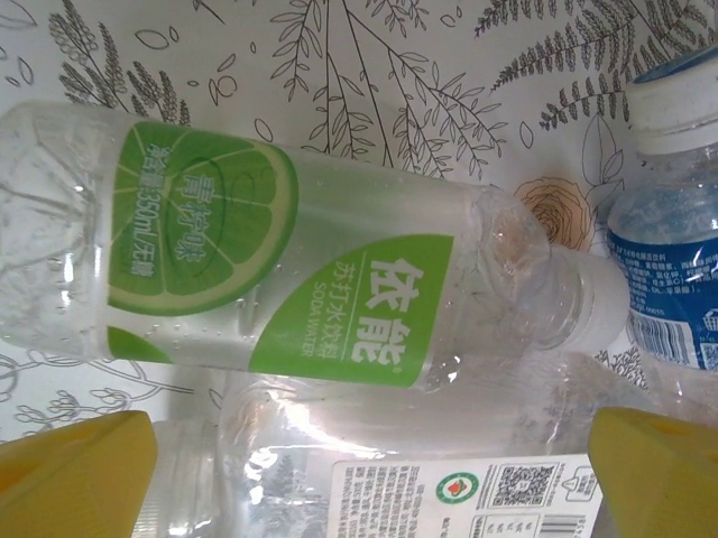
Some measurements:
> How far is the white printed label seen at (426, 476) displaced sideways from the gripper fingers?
Lining my fingers up with the white printed label seen at (426, 476) takes a sideways move of 1.6 centimeters right.
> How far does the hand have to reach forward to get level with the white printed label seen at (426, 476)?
The axial distance from the jaws to the white printed label seen at (426, 476) is 1.4 centimeters.
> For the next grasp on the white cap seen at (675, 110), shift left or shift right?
Compared with the jaws, the white cap seen at (675, 110) is off to the right.
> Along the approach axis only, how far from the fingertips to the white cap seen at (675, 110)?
The forward offset of the white cap seen at (675, 110) from the gripper's fingertips along the gripper's pointing direction is 5.7 centimeters.
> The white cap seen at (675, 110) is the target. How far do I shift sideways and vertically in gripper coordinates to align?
The sideways and vertical offset from the gripper's axis to the white cap seen at (675, 110) is 8.4 centimeters right and 5.9 centimeters up.
